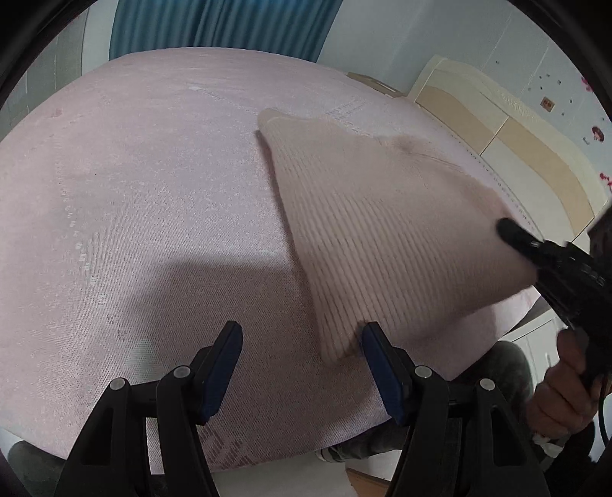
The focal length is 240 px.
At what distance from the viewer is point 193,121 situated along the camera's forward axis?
286 mm

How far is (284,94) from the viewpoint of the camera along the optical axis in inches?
18.45

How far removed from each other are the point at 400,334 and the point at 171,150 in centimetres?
30.7

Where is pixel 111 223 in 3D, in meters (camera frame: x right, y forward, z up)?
(-0.171, 0.157, 0.038)

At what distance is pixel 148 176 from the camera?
197 mm

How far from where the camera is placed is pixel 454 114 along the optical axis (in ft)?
3.749

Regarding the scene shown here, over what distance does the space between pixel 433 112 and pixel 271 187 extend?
182.7 centimetres

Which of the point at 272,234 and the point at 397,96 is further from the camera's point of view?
the point at 397,96

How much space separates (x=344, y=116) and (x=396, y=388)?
0.601 m

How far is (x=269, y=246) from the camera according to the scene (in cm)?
19.3

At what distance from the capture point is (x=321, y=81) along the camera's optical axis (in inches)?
28.23

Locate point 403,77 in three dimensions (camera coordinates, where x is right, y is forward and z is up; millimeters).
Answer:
(931, 1499, 1740)

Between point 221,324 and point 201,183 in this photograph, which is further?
point 201,183

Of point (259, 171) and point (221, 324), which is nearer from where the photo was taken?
point (221, 324)

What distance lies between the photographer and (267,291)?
17.0 cm

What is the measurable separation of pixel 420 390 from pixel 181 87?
24.75 inches

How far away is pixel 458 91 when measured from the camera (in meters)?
1.038

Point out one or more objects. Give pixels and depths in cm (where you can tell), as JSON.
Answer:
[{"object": "small beige ribbed knit garment", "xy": [383, 229]}, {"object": "pink bed", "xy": [153, 191], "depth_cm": 18.9}]
